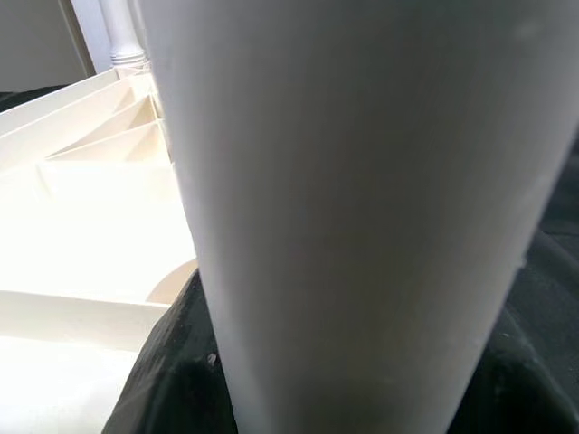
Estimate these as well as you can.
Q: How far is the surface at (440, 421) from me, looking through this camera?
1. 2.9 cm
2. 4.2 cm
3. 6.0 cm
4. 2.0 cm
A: 3
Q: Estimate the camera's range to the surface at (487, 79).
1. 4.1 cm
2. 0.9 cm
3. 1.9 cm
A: 1
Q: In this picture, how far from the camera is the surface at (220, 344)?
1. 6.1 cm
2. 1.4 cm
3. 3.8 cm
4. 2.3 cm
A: 1
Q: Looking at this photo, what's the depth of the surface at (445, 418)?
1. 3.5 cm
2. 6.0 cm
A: 2
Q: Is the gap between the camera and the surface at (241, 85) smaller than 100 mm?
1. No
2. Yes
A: 2
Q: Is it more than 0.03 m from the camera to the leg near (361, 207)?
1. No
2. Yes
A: 2
